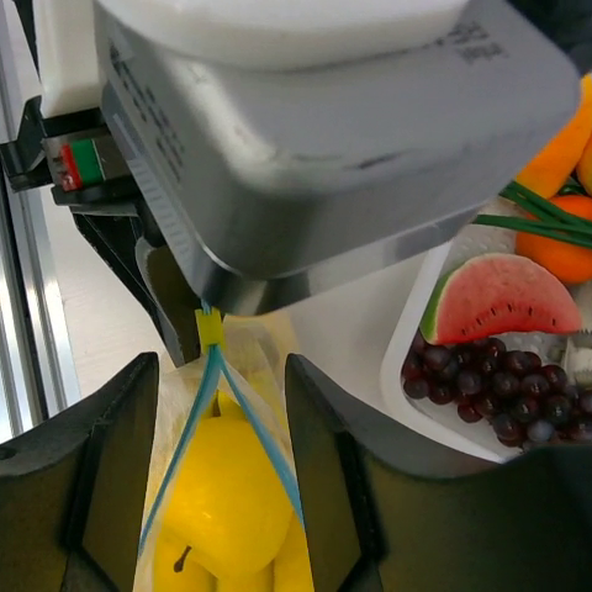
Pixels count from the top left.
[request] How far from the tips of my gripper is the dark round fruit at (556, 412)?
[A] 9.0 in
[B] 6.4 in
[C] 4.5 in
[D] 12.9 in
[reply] [D] 12.9 in
